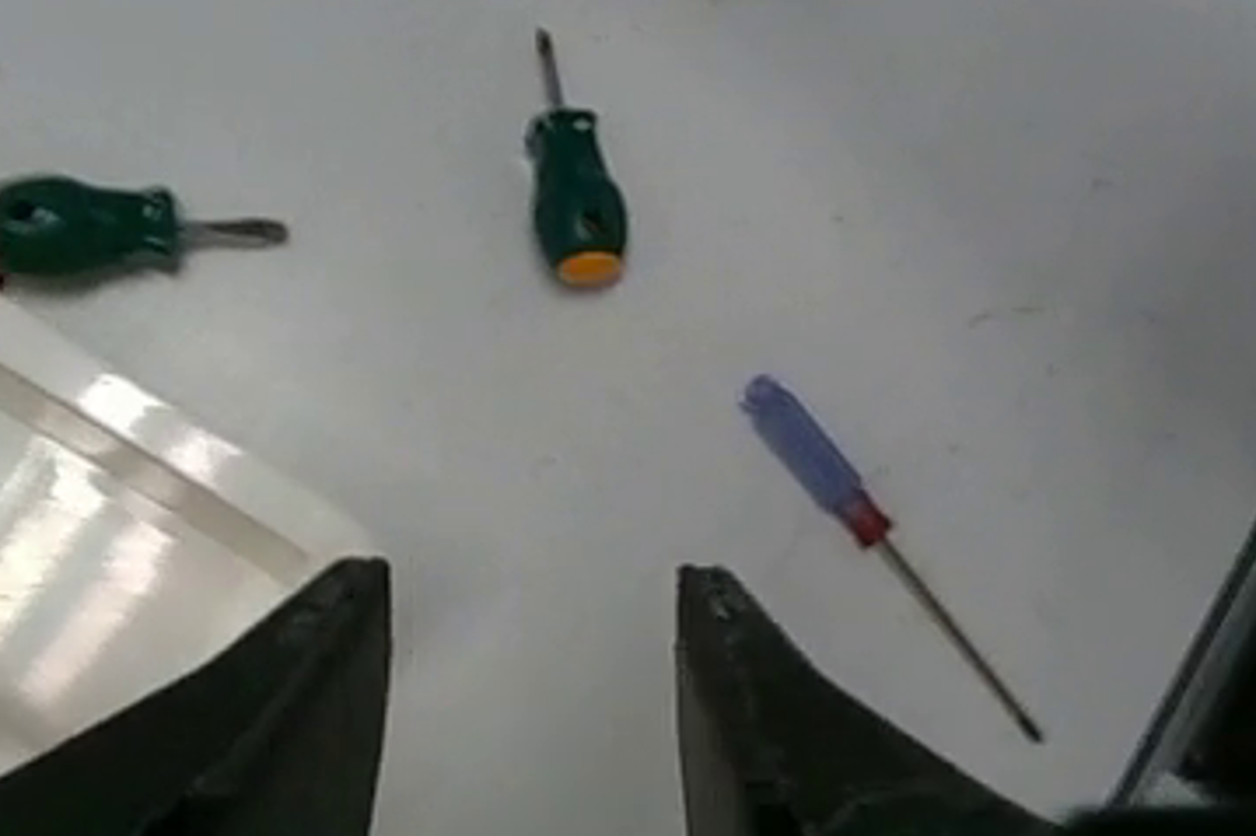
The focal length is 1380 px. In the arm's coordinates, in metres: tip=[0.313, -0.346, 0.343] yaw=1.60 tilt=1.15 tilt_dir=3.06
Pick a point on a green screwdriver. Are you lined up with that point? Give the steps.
Green screwdriver: at (50, 225)
Going straight down, the gripper lands at: (328, 728)
Error right in the image: about -0.097 m
Error up in the image: about 0.153 m
Image right, in the arm's axes = (cos(yaw), sin(yaw)) = (cos(1.60), sin(1.60)) = (-0.029, 1.000)
Image up, in the arm's axes = (-sin(yaw), cos(yaw)) = (-1.000, -0.029)
Move = error right * image right + error up * image up = -0.097 * (-0.029, 1.000) + 0.153 * (-1.000, -0.029) = (-0.150, -0.101) m
Goal = tip + move = (0.313, -0.346) + (-0.150, -0.101) = (0.163, -0.447) m
Distance to move = sqrt((-0.150)^2 + (-0.101)^2) = 0.181 m
Lined up (within 0.02 m)? 0.181 >= 0.02, so no
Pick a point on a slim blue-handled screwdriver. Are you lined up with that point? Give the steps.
Slim blue-handled screwdriver: at (788, 428)
Going straight down, the gripper lands at: (328, 728)
Error right in the image: about 0.160 m
Error up in the image: about 0.109 m
Image right, in the arm's axes = (cos(yaw), sin(yaw)) = (cos(1.60), sin(1.60)) = (-0.029, 1.000)
Image up, in the arm's axes = (-sin(yaw), cos(yaw)) = (-1.000, -0.029)
Move = error right * image right + error up * image up = 0.160 * (-0.029, 1.000) + 0.109 * (-1.000, -0.029) = (-0.114, 0.157) m
Goal = tip + move = (0.313, -0.346) + (-0.114, 0.157) = (0.199, -0.189) m
Distance to move = sqrt((-0.114)^2 + 0.157^2) = 0.194 m
Lined up (within 0.02 m)? 0.194 >= 0.02, so no
